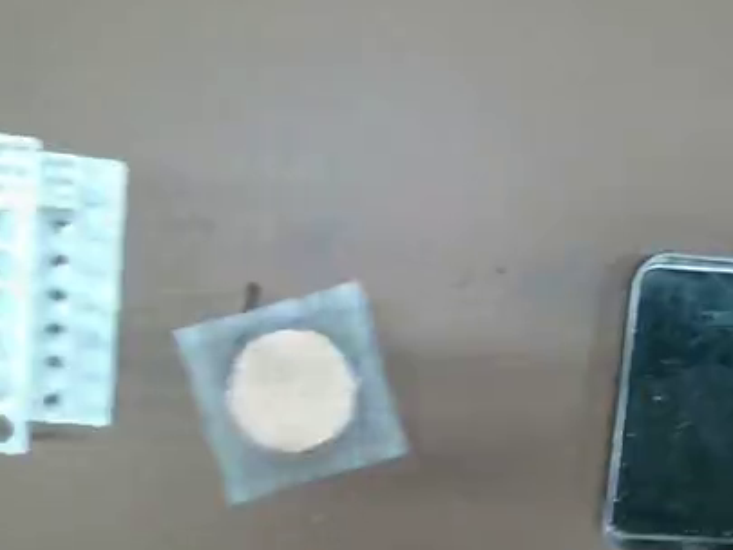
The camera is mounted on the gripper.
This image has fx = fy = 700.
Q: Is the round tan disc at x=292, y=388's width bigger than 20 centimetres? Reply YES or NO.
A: NO
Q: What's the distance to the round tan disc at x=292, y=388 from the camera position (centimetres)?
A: 46.4 centimetres
